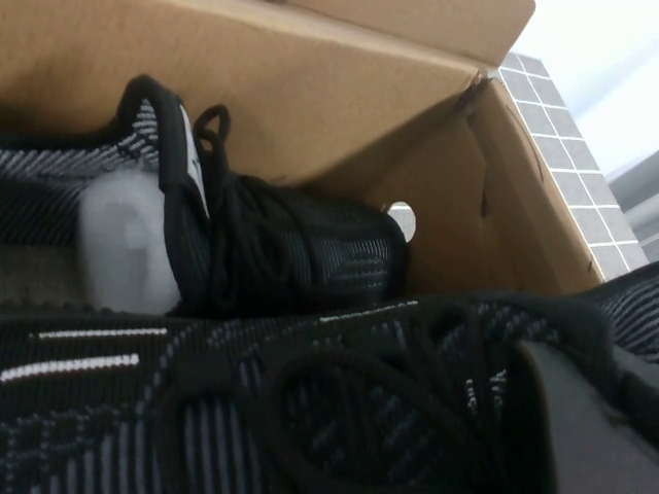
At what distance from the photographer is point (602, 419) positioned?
0.085 metres

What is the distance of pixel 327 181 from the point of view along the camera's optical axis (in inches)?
12.11

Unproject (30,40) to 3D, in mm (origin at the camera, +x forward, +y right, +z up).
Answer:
(173, -81, 59)

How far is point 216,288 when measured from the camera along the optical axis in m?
0.181

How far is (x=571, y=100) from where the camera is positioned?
718 millimetres

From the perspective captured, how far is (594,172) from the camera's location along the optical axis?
577 millimetres

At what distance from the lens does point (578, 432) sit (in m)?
0.082

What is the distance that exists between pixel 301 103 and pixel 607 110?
2.067 ft

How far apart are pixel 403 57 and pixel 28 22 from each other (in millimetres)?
135

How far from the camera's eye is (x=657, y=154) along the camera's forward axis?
34.29 inches

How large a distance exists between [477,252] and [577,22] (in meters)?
0.424

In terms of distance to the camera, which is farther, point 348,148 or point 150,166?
point 348,148

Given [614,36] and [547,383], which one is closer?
[547,383]

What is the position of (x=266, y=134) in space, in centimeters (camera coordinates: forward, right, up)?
(25.1, -2.4, 4.9)

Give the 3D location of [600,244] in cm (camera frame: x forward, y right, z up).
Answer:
(51.7, 22.7, 0.9)

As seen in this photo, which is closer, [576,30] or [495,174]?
[495,174]

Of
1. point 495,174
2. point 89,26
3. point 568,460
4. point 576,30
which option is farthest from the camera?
point 576,30

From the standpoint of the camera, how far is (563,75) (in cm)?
67.3

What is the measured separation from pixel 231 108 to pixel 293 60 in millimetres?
29

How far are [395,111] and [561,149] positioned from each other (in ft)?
1.122

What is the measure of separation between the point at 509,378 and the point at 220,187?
0.117m

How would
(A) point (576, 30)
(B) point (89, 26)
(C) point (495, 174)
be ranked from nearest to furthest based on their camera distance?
(B) point (89, 26)
(C) point (495, 174)
(A) point (576, 30)

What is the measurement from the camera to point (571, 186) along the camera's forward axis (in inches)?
21.19
